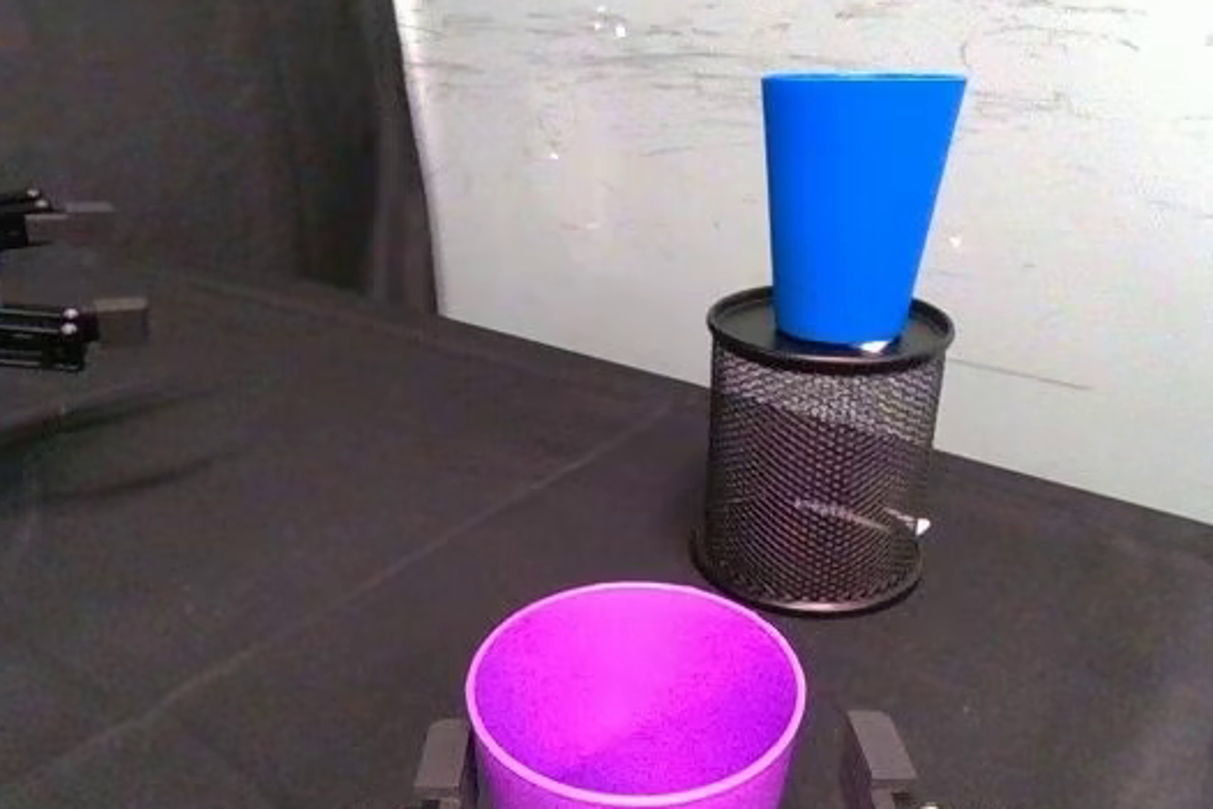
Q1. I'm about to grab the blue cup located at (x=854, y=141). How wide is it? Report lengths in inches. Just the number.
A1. 2.0

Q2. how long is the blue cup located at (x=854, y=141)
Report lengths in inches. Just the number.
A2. 3.3

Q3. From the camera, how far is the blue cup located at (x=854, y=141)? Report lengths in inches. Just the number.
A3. 10.5

